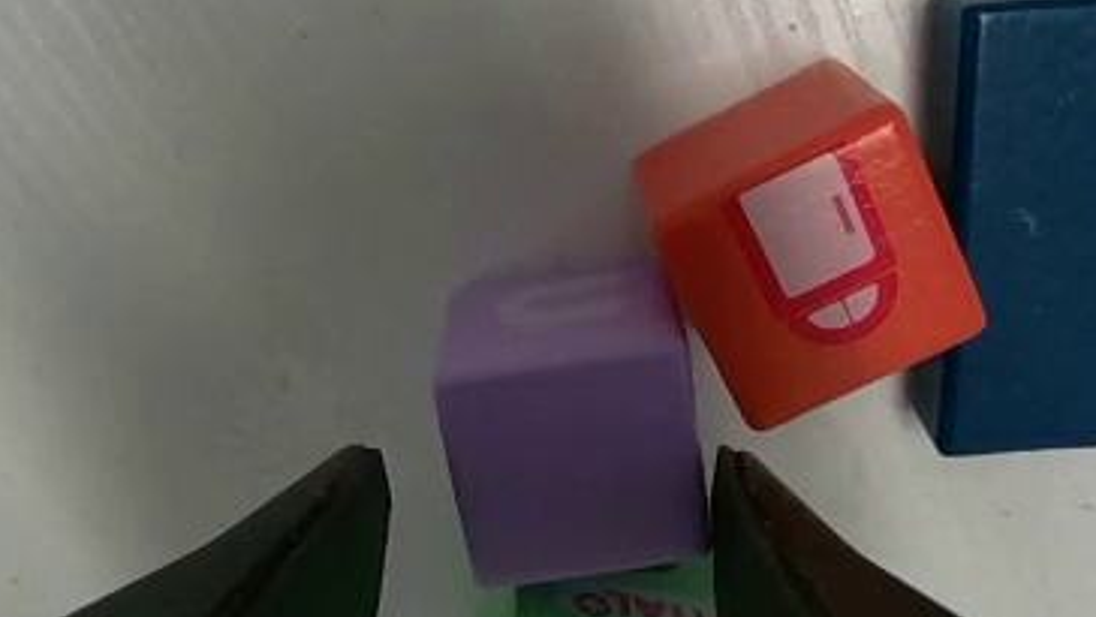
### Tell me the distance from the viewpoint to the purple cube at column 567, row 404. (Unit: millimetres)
Roughly 134 mm from the viewpoint.

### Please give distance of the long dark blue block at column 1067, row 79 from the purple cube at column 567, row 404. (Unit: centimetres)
Straight line: 7.0 cm.

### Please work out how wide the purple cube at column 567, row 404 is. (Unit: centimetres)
Best guess: 2.9 cm.

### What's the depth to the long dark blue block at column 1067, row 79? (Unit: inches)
The camera is 5.4 in from the long dark blue block at column 1067, row 79.

